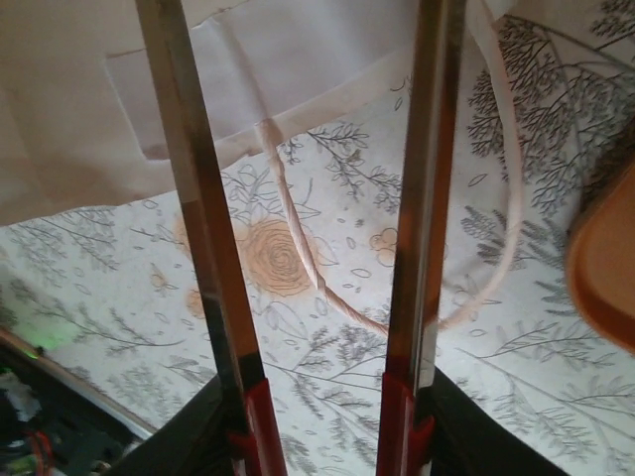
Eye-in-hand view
How much distance separates the camera from the spot at (x=564, y=289)? About 152 millimetres.
Estimate the distance from the camera to the spot at (x=67, y=362). About 259 millimetres.
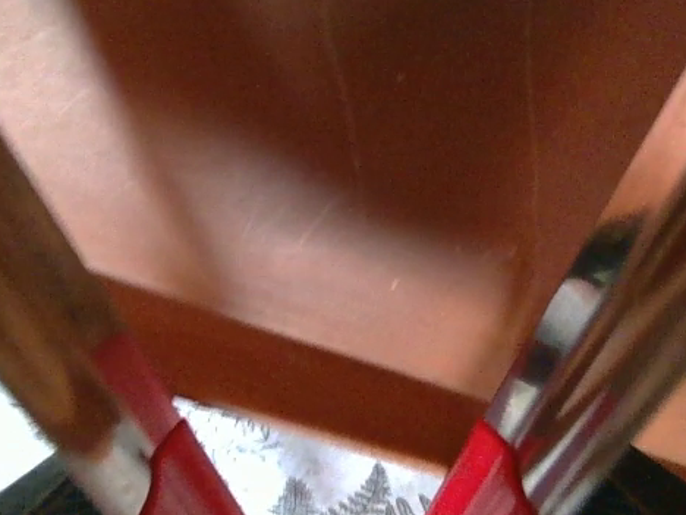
How much distance separates the camera from the spot at (x=638, y=198)? About 73 millimetres.
Estimate the distance from the camera to the spot at (x=422, y=238). About 83 millimetres.
